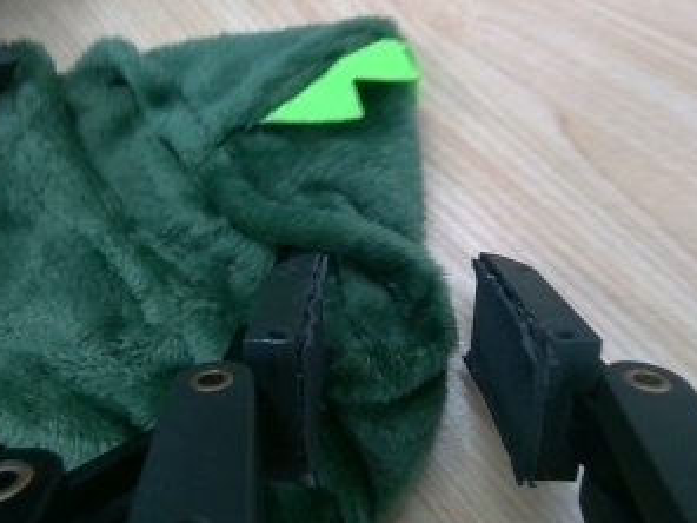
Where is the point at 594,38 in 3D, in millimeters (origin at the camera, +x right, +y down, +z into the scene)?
(70, -64, 144)

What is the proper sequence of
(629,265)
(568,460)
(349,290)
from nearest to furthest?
(568,460)
(349,290)
(629,265)

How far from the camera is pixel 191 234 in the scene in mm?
107

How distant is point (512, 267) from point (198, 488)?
0.204 ft

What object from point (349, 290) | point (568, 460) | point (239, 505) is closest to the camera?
point (239, 505)

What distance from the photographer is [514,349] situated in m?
0.08

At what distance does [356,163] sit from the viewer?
0.365 feet

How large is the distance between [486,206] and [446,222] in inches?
0.44

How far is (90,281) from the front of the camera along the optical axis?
99mm

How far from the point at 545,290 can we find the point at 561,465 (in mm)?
26

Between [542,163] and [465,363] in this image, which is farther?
[542,163]

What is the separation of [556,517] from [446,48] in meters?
0.12

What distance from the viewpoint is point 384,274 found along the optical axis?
9.7cm

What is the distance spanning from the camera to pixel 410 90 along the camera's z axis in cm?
12.1

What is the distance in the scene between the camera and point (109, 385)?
0.290ft

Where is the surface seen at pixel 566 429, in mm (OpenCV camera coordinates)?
(31, 24, 72)

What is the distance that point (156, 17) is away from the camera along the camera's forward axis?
0.17m

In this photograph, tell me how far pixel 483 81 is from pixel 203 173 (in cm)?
8.3

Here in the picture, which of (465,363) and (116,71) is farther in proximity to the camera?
(116,71)

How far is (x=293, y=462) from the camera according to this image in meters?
0.07

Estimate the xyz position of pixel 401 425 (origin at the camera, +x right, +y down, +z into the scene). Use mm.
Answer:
(9, 28, 89)

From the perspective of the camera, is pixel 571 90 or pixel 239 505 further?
pixel 571 90

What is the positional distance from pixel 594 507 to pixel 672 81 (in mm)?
120
